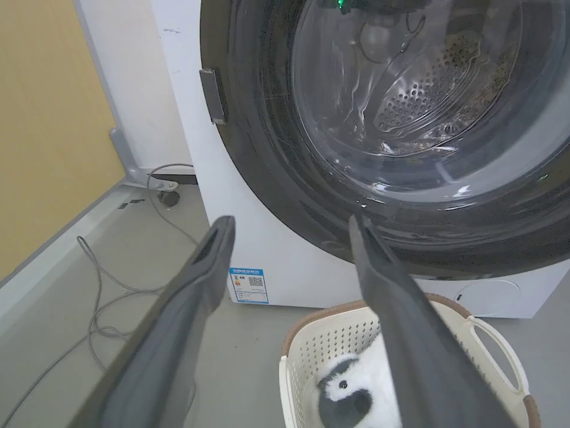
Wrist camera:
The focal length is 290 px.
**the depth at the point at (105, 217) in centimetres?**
101.1 cm

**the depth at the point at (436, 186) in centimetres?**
40.2 cm

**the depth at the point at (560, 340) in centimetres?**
52.2 cm

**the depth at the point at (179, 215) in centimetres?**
97.8 cm

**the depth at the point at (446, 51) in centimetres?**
33.2 cm

